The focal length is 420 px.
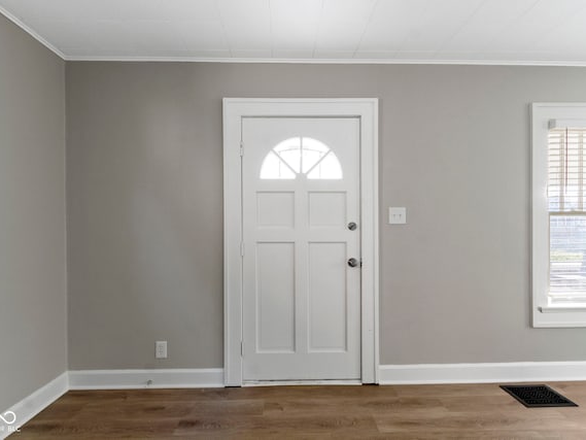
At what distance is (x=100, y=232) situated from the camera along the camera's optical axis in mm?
3062

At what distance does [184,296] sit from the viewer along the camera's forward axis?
3.08m

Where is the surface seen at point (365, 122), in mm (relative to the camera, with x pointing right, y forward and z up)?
(528, 3082, 715)

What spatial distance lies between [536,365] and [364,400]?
1.36 metres

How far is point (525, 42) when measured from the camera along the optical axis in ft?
9.10

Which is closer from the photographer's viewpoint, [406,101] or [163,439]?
[163,439]

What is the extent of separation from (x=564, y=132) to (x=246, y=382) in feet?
9.79

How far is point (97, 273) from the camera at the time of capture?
3.06 m

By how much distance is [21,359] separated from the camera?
254 cm

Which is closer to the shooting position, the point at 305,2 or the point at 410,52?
the point at 305,2

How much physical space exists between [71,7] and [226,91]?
1.06 meters

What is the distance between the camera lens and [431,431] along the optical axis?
2.40 meters

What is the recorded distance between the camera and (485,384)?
304 centimetres

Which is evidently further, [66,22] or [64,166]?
[64,166]

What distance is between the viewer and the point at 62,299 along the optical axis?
2988 millimetres

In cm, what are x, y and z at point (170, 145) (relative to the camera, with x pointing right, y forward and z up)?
(-88, 308, 54)

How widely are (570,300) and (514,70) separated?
176 centimetres

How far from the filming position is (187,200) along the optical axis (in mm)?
3083

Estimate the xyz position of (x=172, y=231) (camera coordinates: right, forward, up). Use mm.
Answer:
(-871, 3082, -82)

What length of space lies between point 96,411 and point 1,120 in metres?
1.83

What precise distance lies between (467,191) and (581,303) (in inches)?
47.5
